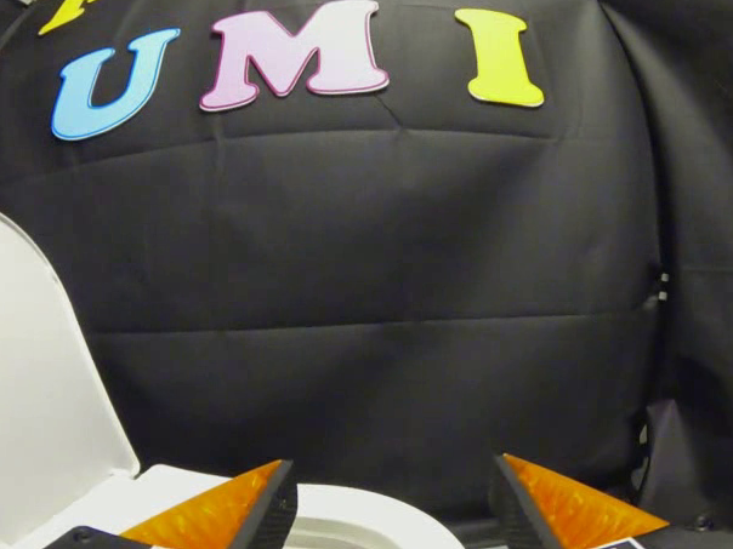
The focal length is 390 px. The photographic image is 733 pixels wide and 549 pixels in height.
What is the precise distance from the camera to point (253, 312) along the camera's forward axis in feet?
2.002

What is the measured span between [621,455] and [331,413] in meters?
0.684

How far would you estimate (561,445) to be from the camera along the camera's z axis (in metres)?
0.655

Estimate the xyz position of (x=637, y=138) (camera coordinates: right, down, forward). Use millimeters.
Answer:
(552, -339, 619)

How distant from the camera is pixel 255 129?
1.941 feet

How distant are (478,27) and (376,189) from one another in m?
0.455

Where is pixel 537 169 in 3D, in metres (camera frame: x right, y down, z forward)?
(0.295, -0.218, 0.618)

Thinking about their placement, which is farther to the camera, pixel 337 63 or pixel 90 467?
pixel 337 63

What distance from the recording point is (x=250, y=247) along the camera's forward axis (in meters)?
0.604

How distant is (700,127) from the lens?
18.58 inches

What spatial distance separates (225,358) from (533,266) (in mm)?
552

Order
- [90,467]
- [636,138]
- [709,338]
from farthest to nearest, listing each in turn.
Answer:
1. [636,138]
2. [709,338]
3. [90,467]

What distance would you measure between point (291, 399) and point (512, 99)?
2.361 feet

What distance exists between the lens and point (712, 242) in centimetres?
49.0

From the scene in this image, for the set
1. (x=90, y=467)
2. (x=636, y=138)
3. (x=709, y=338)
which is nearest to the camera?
(x=90, y=467)

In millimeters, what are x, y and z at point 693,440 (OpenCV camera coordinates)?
(637, 364, 487)

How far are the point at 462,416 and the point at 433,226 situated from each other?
0.384 m

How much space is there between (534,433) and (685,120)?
30.78 inches

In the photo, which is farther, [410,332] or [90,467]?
[410,332]

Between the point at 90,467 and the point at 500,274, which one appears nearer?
the point at 90,467

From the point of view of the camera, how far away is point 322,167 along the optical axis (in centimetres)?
60.1

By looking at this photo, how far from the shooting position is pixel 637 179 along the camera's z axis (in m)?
0.624

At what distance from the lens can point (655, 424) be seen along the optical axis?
598 millimetres
